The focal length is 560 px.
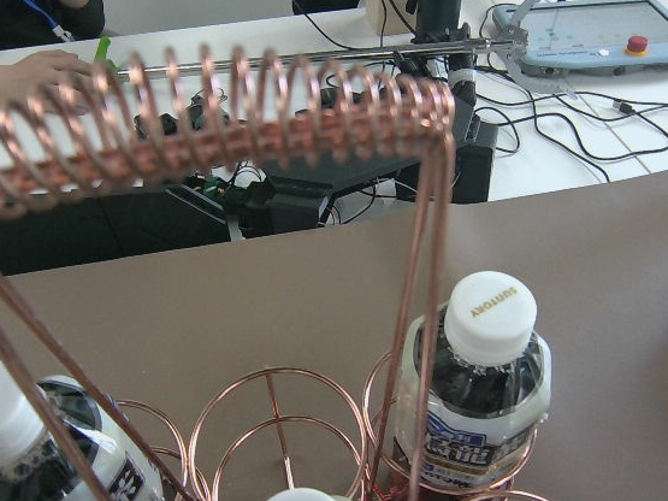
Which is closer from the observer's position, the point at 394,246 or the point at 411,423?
the point at 411,423

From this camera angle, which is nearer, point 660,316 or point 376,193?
point 660,316

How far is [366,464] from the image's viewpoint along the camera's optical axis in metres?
0.277

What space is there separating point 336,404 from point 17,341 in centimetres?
26.6

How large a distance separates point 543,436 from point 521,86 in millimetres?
652

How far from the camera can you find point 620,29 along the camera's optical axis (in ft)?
3.110

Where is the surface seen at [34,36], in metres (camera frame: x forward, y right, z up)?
(1.131, -0.600, 0.428)

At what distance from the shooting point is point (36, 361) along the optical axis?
438 mm

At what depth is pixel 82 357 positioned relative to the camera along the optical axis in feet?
1.446

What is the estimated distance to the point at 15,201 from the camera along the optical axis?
91 mm

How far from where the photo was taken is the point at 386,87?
0.097 meters

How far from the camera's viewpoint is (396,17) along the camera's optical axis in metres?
0.981

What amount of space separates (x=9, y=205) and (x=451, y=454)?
0.195m

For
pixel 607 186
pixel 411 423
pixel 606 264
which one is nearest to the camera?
pixel 411 423

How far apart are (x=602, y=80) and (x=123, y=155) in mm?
959

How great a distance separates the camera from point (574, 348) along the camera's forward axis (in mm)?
432

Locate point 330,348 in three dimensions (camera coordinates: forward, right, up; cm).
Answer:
(43.9, -0.3, -7.7)

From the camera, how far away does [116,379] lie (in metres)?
0.425

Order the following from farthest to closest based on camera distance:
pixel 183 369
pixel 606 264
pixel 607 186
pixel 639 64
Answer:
pixel 639 64, pixel 607 186, pixel 606 264, pixel 183 369

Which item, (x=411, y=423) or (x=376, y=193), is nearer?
(x=411, y=423)

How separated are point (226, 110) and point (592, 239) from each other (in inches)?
22.73

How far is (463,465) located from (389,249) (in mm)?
289

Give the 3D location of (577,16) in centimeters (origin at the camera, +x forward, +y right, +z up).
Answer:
(98.6, 42.3, 40.8)
